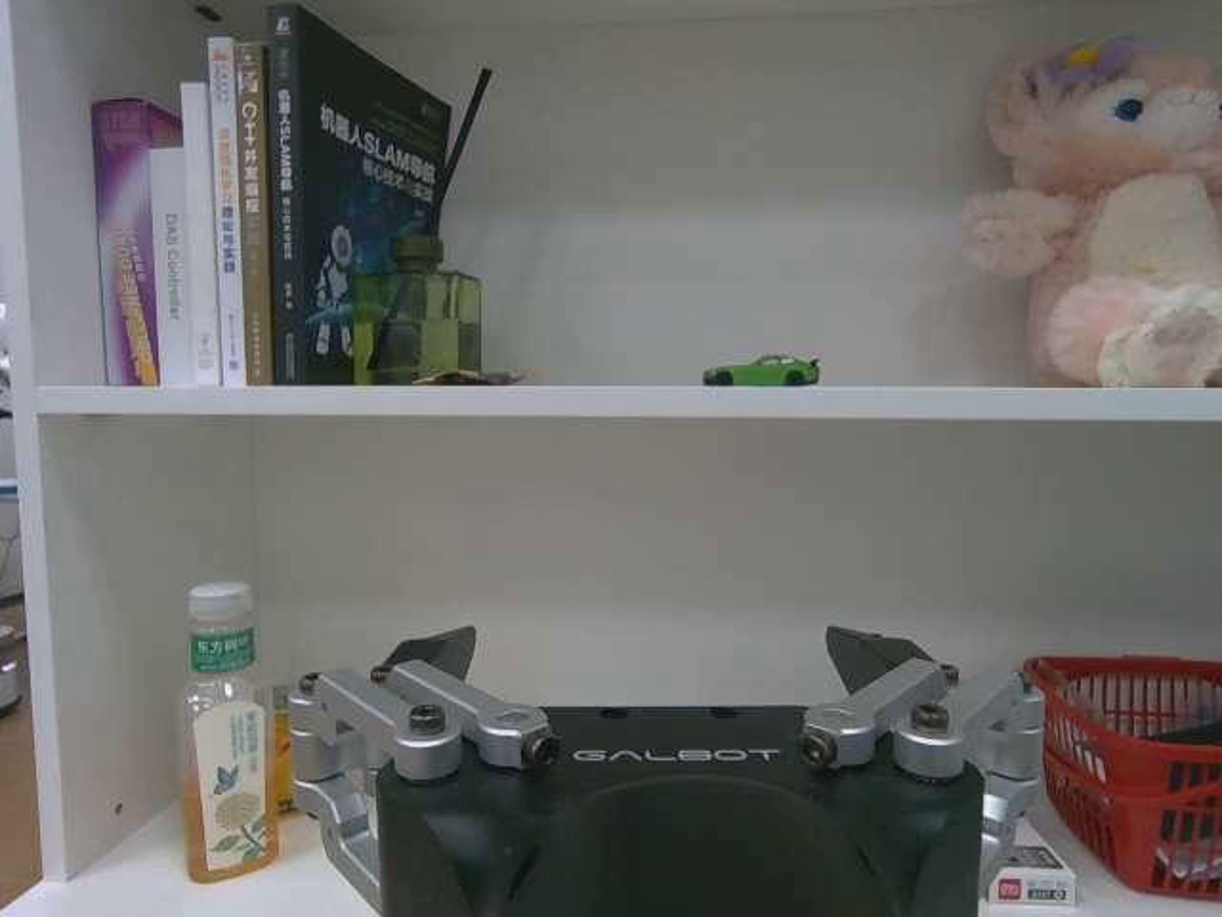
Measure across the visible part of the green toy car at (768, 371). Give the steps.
Actual size ≈ 8.0 cm
Edge pixels: (705, 371), (820, 371)
Size in pixels = 820 - 705 = 115 px
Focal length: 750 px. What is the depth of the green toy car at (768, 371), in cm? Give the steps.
Distance = focal length * actual size / size in pixels = 750 * 8.0 / 115 = 52.2 cm
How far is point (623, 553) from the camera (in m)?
0.701
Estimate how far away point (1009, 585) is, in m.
0.665
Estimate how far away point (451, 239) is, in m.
0.693
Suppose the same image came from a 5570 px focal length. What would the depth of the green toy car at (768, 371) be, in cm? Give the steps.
Distance = focal length * actual size / size in pixels = 5570 * 8.0 / 115 = 387.5 cm
